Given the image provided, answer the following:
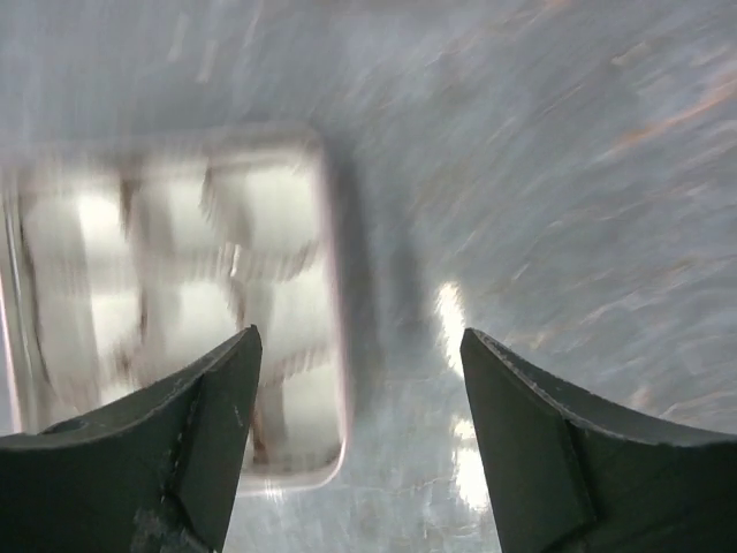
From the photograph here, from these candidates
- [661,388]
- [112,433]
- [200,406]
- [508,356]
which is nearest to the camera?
[112,433]

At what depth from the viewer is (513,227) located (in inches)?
11.24

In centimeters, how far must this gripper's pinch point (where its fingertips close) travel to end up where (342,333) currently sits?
14.6

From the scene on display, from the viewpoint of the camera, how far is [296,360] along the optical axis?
0.296m

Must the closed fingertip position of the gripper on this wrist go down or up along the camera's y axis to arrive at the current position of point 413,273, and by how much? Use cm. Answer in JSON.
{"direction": "up", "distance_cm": 2.3}

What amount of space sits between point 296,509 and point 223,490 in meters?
0.214

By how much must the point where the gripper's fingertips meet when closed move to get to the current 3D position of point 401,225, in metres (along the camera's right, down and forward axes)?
(0.024, -0.054, 0.140)

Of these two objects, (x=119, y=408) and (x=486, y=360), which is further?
(x=486, y=360)

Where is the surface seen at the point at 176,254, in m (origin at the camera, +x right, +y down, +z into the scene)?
(-0.126, -0.015, 0.298)

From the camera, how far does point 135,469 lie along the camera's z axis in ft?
0.226

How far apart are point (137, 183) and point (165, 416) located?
0.260 m

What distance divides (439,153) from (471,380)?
186mm

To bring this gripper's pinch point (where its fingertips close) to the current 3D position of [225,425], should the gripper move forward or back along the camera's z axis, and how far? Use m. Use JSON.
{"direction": "back", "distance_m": 0.037}

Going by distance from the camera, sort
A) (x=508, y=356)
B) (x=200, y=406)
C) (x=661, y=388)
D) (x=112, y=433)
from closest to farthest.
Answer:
(x=112, y=433), (x=200, y=406), (x=508, y=356), (x=661, y=388)

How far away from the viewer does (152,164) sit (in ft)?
0.974

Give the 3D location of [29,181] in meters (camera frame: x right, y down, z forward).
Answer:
(-0.229, -0.065, 0.303)

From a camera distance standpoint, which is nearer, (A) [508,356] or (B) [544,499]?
(B) [544,499]

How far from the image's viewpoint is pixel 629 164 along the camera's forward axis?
0.920 ft

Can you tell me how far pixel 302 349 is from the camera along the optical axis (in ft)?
0.969

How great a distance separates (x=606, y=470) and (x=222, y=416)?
85mm

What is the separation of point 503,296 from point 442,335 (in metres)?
0.046

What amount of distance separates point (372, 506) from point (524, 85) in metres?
0.289

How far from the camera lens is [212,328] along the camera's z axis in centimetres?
29.8

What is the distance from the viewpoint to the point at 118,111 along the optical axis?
0.298 meters

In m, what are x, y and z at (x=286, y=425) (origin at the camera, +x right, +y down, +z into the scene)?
(-0.053, 0.098, 0.297)

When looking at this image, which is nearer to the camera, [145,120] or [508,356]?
[508,356]

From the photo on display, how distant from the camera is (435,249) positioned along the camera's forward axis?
0.289 meters
